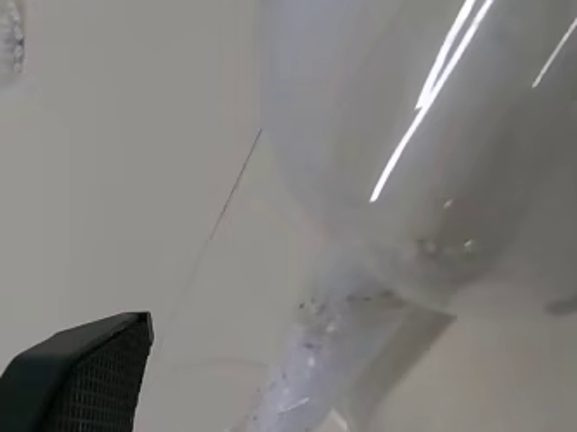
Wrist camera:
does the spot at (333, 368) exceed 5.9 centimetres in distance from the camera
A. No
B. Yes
B.
